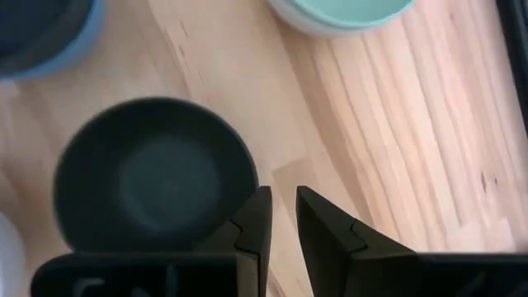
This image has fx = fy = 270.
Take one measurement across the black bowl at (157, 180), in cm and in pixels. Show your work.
True span ≈ 14.7 cm
Edge pixels: (55, 175), (256, 175)
Span in pixels = 256 - 55 = 201 px
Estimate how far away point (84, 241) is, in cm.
20.4
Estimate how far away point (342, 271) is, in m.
0.063
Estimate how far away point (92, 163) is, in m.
0.213
